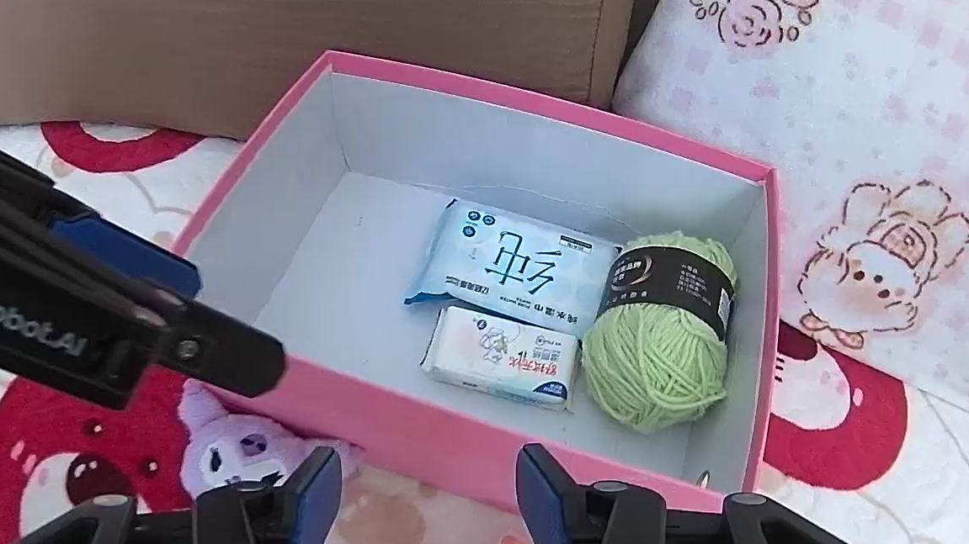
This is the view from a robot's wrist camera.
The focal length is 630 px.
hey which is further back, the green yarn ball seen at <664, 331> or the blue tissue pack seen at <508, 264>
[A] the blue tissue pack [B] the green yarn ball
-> [A]
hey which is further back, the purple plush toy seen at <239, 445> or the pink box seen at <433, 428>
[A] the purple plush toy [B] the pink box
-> [A]
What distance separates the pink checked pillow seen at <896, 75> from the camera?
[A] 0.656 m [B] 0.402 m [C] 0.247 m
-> [C]
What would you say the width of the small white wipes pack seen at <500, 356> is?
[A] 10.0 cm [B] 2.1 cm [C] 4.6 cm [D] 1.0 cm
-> [C]
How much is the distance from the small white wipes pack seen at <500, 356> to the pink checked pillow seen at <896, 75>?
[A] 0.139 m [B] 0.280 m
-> [B]
